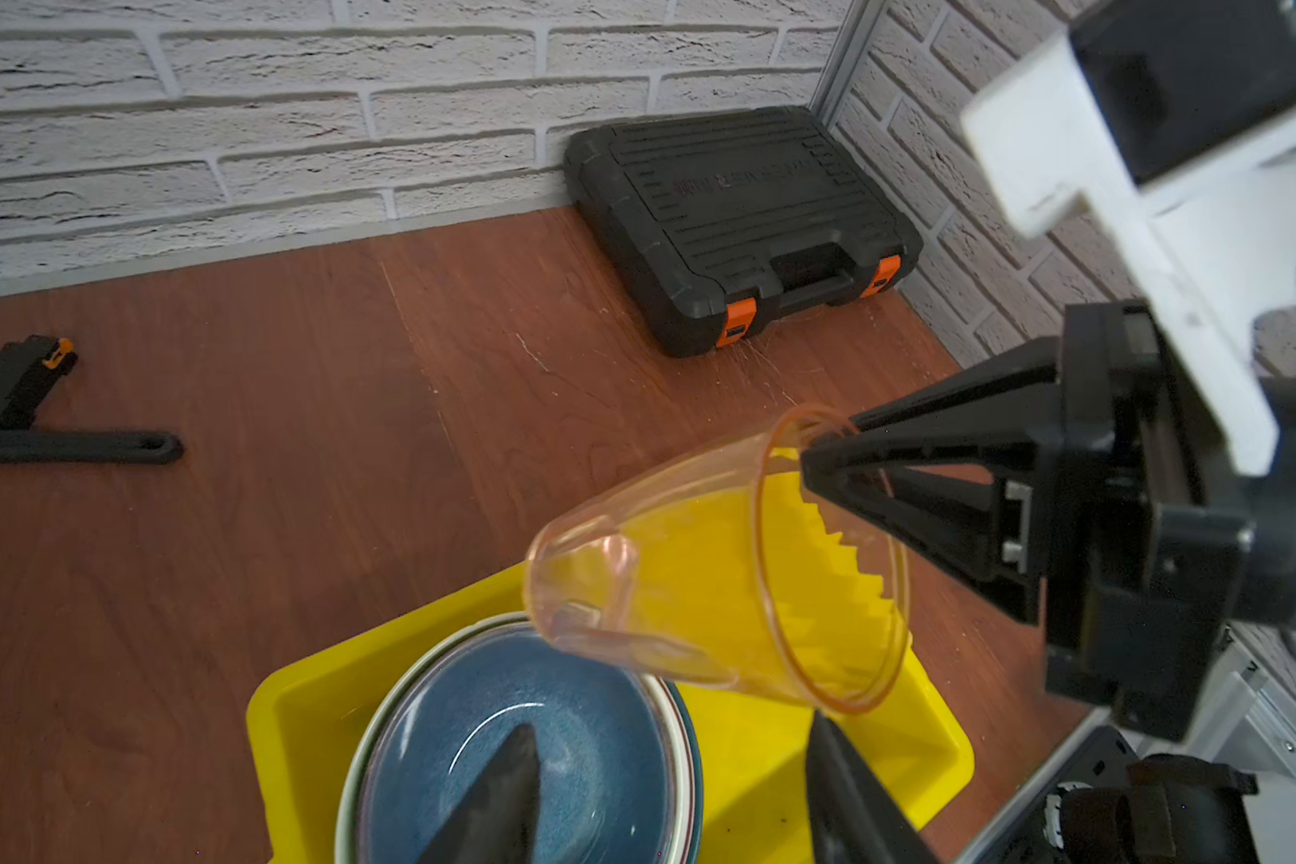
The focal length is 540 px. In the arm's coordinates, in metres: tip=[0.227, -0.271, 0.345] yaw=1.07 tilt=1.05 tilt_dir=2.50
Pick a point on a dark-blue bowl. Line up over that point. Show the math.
Dark-blue bowl: pixel (618, 829)
Spot straight below the gripper: (554, 794)
Error right in the picture ≈ 0.029 m
Error up in the picture ≈ -0.017 m
Picture right, in the arm's axes = (cos(yaw), sin(yaw)) = (cos(1.07), sin(1.07)) = (0.480, 0.877)
Picture up, in the arm's axes = (-sin(yaw), cos(yaw)) = (-0.877, 0.480)
Move = error right × picture right + error up × picture up = 0.029 × (0.480, 0.877) + (-0.017) × (-0.877, 0.480) = (0.029, 0.017) m
Target = tip + move = (0.227, -0.271) + (0.029, 0.017) = (0.256, -0.254) m
Distance to move = √(0.029² + 0.017²) = 0.034 m
Already lined up (within 0.02 m)? 0.034 ≥ 0.02, so no
